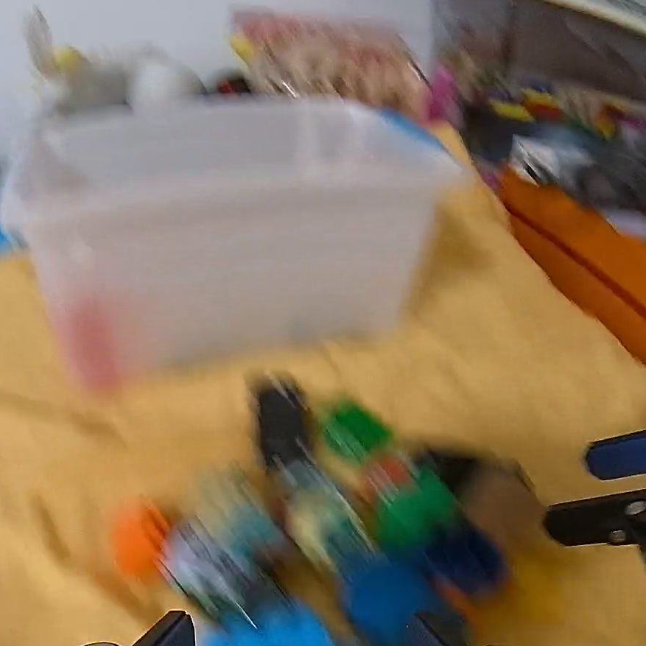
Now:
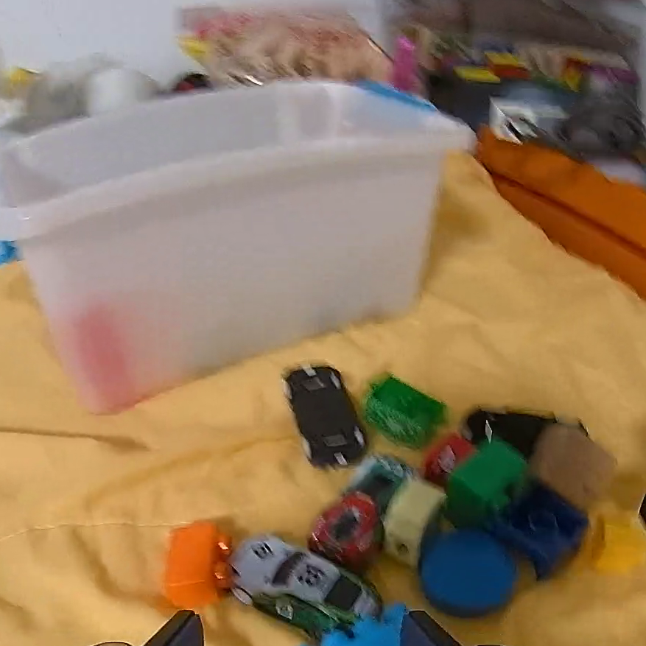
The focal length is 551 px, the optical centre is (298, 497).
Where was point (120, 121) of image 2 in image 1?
[150, 125]
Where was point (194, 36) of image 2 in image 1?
[243, 36]
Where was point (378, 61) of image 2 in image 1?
[415, 85]
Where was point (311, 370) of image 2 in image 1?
[276, 379]
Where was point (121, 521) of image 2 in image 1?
[81, 498]
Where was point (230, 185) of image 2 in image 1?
[224, 204]
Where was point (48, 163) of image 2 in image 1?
[74, 152]
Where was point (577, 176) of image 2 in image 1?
[589, 224]
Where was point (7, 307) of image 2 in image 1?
[20, 281]
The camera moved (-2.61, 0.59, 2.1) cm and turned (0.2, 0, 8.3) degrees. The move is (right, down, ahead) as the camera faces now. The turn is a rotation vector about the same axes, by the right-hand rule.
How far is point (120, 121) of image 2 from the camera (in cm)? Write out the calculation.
Same point in image 1: (150, 125)
Lens distortion: too large to triangulate
Depth ≈ 30.0 cm
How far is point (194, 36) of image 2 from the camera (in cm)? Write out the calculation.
Same point in image 1: (243, 36)
Lens distortion: too large to triangulate
Depth ≈ 52.1 cm
